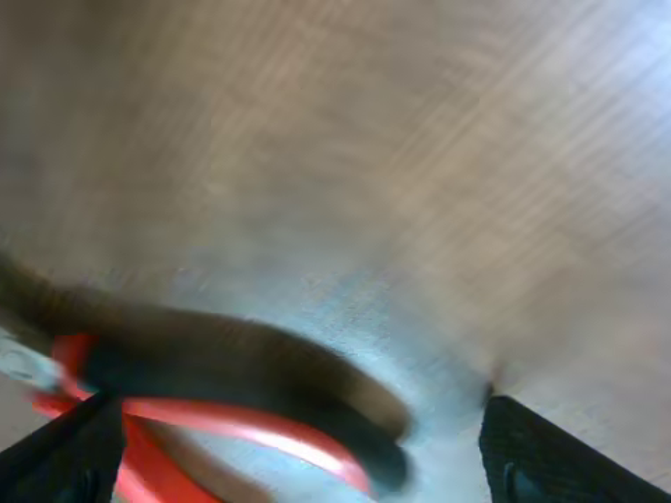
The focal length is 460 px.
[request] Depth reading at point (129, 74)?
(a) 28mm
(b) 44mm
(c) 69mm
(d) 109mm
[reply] c
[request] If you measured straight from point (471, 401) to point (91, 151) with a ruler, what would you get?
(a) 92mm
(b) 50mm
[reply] a
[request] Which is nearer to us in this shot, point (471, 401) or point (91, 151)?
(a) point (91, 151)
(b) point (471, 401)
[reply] a
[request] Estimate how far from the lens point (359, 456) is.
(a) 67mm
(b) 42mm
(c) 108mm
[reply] c
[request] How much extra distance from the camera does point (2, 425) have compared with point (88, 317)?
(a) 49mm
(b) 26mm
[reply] b
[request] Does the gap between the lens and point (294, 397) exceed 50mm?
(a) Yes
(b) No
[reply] a
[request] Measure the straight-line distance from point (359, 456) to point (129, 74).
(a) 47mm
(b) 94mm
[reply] b
